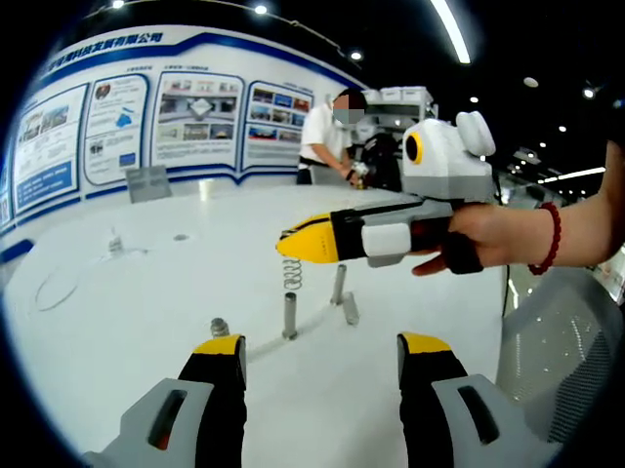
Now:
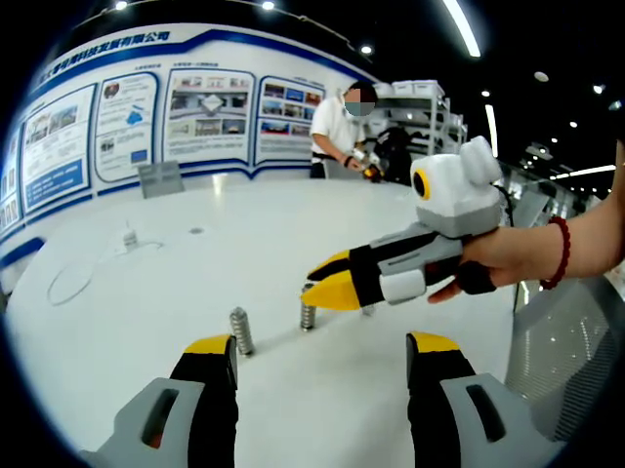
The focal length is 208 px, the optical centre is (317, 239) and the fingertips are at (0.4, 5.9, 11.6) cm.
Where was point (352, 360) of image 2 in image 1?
[340, 367]
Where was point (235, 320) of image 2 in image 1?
[216, 331]
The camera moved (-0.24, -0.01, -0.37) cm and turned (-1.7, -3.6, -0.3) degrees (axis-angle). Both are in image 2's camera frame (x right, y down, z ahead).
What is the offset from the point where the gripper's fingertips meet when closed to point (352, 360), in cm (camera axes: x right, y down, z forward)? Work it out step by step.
Match in image 1: (340, 367)
Lens distortion: too large to triangulate
Depth ≈ 17.9 cm
Right of the camera ≈ 3.4 cm
Down from the camera ≈ 12.0 cm
From the fingertips = (right, down, depth) - fingertips = (3.4, 12.0, 17.9) - (0.4, 5.9, 11.6) = (3.0, 6.1, 6.3) cm
Between the fingers? no
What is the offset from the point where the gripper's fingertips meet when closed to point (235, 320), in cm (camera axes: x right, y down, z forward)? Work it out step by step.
Match in image 1: (216, 331)
Lens distortion: too large to triangulate
Depth ≈ 15.0 cm
Right of the camera ≈ -6.7 cm
Down from the camera ≈ 6.6 cm
From the fingertips = (right, down, depth) - fingertips = (-6.7, 6.6, 15.0) - (0.4, 5.9, 11.6) = (-7.1, 0.7, 3.4) cm
Between the fingers? no
